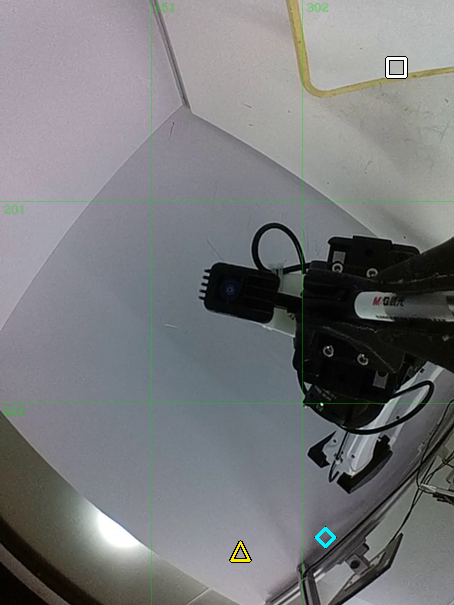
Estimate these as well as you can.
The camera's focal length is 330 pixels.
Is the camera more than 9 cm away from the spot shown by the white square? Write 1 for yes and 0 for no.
1

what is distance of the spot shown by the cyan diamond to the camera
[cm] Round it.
65 cm

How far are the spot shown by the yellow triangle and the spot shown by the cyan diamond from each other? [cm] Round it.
21 cm

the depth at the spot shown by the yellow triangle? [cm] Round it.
66 cm

